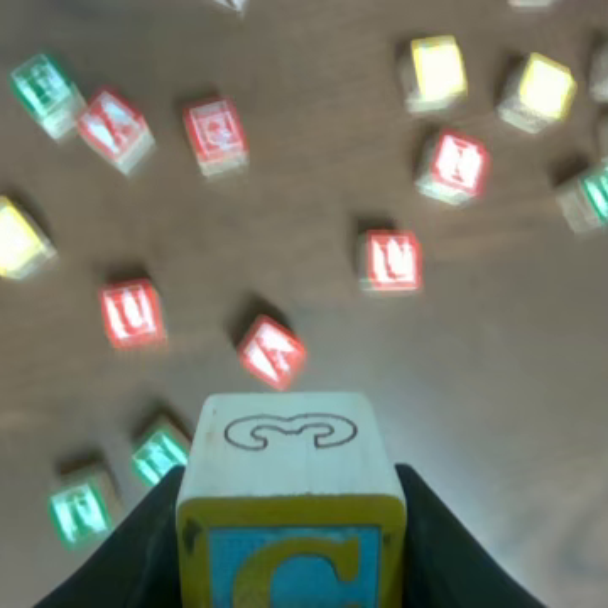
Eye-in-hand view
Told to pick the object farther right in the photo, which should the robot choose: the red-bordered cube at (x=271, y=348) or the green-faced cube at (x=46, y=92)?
The red-bordered cube.
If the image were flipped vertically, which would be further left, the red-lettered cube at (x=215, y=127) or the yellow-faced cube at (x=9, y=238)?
The yellow-faced cube.
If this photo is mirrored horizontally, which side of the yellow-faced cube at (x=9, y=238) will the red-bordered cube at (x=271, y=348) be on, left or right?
Left.
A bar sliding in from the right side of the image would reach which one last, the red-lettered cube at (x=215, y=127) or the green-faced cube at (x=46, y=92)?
The green-faced cube.
